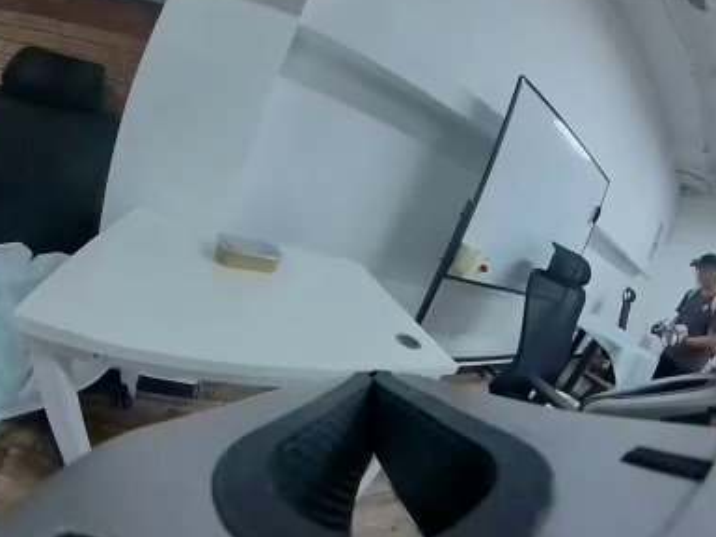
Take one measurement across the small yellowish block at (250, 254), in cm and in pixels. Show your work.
Physical span ≈ 15.5 cm
Opposite edges: (215, 247), (278, 261)
Apparent span = √((278 - 215)² + (261 - 247)²) = 65 px
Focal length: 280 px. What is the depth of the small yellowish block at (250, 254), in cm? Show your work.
Distance from the camera = focal length × physical span / apparent span = 280 × 15.5 / 65 = 66.8 cm
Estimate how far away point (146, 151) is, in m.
0.692
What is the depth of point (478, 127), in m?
1.151
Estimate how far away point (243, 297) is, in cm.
53.0
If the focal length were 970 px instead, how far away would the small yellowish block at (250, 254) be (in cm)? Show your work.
Distance from the camera = focal length × physical span / apparent span = 970 × 15.5 / 65 = 231.3 cm
